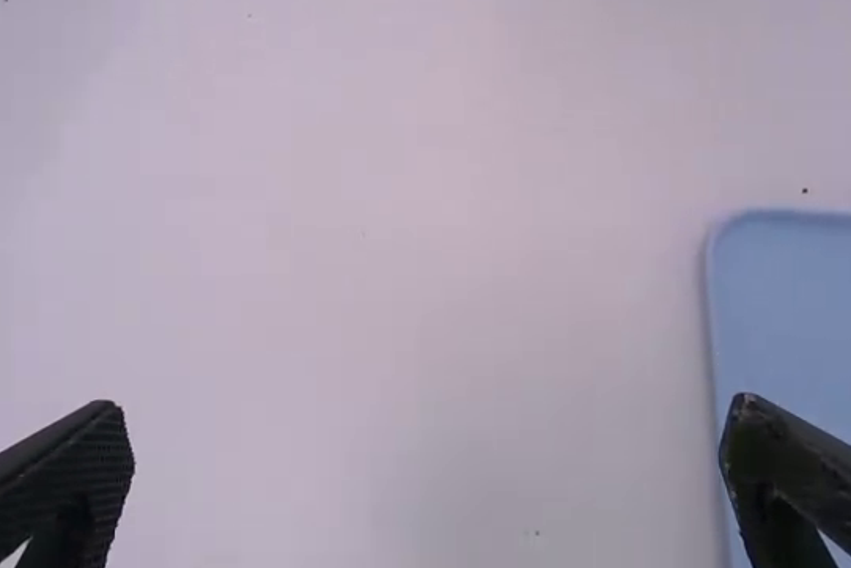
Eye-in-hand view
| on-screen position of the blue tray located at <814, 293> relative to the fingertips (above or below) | above |
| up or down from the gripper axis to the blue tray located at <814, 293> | down |
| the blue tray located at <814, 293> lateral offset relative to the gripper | right by 8.1 inches |
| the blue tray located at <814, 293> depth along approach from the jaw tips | 7.9 inches |
